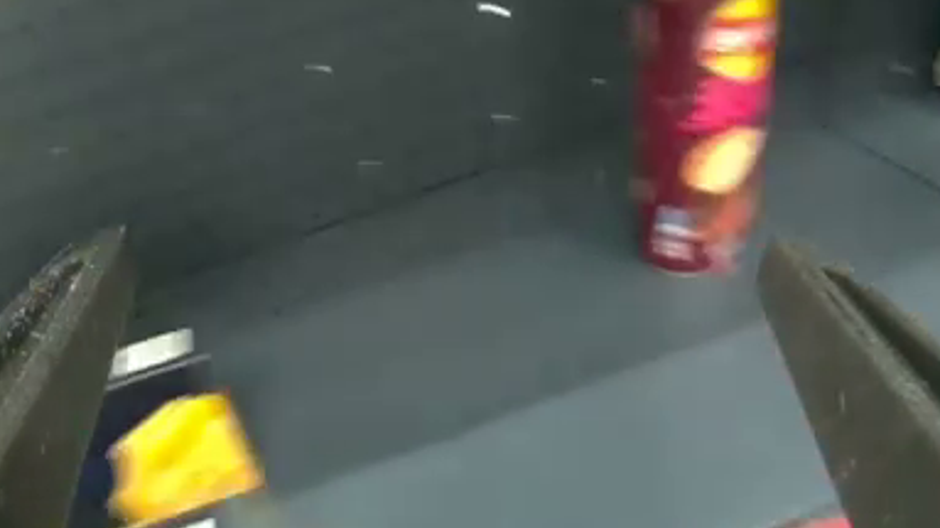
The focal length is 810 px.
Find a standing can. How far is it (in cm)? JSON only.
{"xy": [715, 84], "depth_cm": 45.3}
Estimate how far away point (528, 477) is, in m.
0.44
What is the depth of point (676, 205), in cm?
51.5
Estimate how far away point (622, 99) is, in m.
0.58
